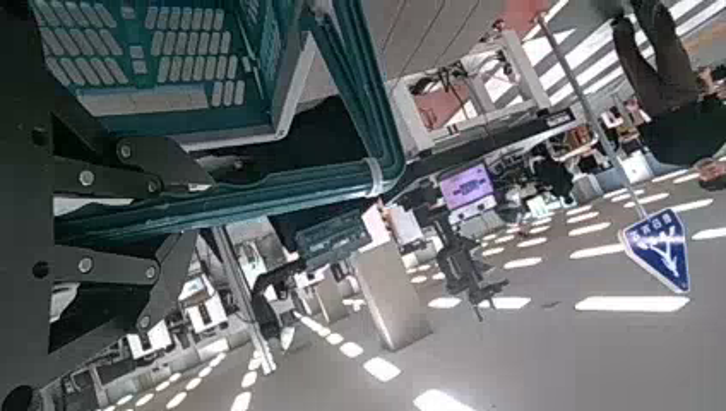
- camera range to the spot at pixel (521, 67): 225 cm
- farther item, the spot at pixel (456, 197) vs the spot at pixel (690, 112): the spot at pixel (690, 112)
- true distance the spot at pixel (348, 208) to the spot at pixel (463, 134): 90 cm
